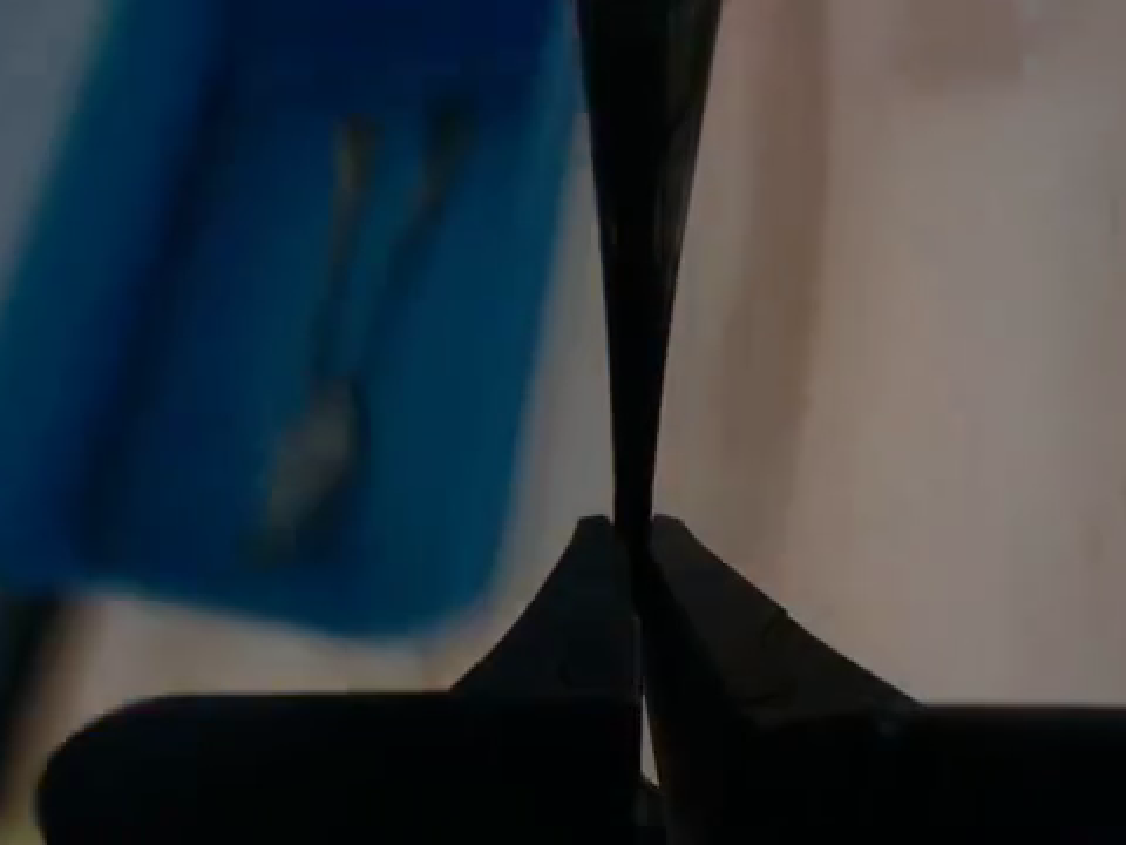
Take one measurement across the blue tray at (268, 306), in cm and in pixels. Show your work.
Actual size ≈ 18.8 cm
Edges: (23, 249), (538, 332)
Apparent size = √((538 - 23)² + (332 - 249)²) = 522 px
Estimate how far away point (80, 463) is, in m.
0.296
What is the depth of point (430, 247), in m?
0.300
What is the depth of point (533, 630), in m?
0.071
